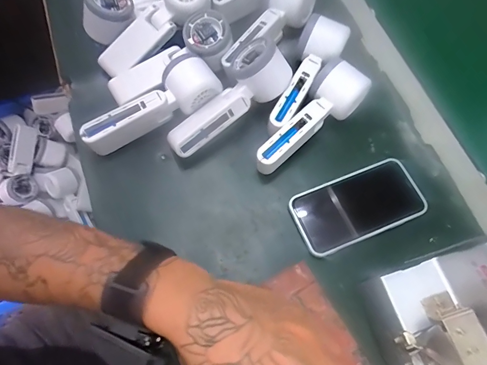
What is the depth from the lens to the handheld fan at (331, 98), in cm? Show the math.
Opposite edges: (350, 64), (263, 174)
True size across the line of sight ≈ 16.6 cm
Size in pixels = √((350 - 263)² + (174 - 64)²) = 140 px
Focal length ≈ 340 px
Distance = focal length · true size / size in pixels = 340 · 16.6 / 140 = 40.3 cm
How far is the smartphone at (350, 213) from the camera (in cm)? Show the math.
Opposite edges: (298, 230), (414, 182)
True size across the line of sight ≈ 14.2 cm
Size in pixels = √((414 - 298)² + (230 - 182)²) = 126 px
Distance = focal length · true size / size in pixels = 340 · 14.2 / 126 = 38.3 cm
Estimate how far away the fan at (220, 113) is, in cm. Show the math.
Opposite edges: (281, 52), (178, 156)
True size across the line of sight ≈ 17.0 cm
Size in pixels = √((281 - 178)² + (156 - 52)²) = 146 px
Distance = focal length · true size / size in pixels = 340 · 17.0 / 146 = 39.6 cm
